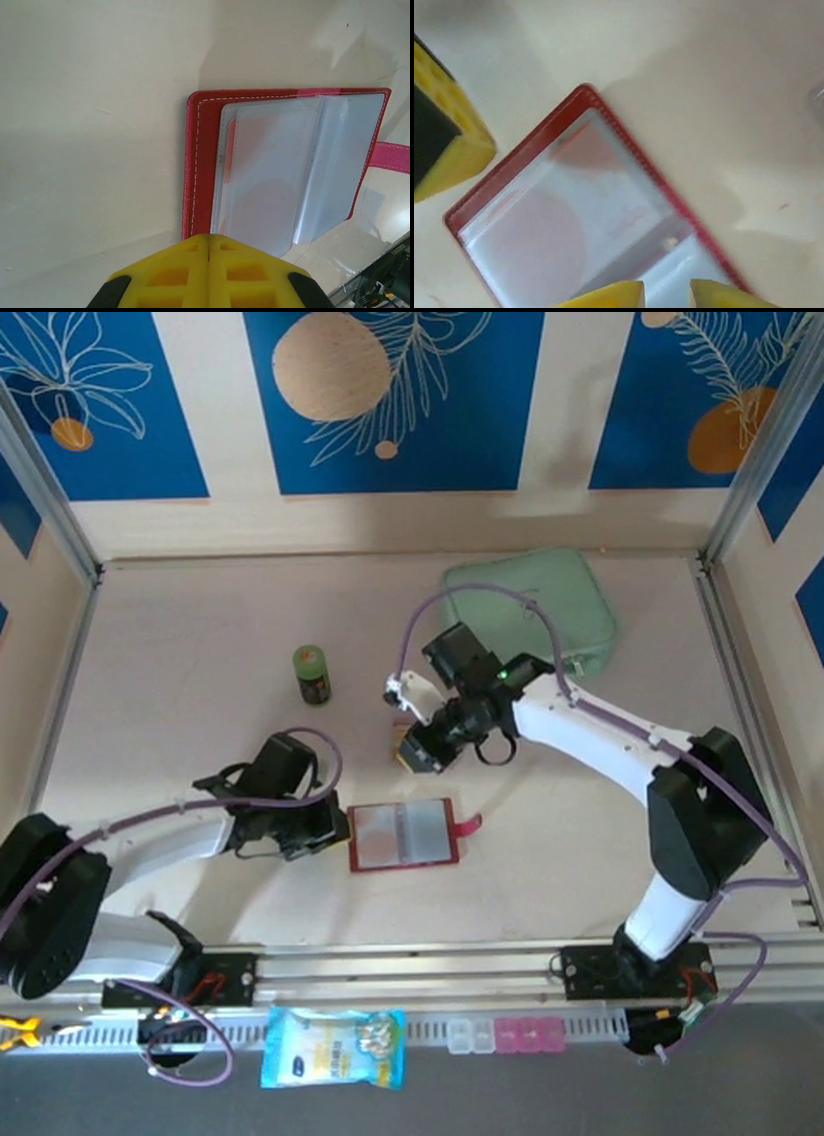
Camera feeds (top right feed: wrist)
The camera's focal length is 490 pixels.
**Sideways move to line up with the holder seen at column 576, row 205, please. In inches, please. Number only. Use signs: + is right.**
-1.5

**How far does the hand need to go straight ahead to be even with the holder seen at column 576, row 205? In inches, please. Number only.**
4.2

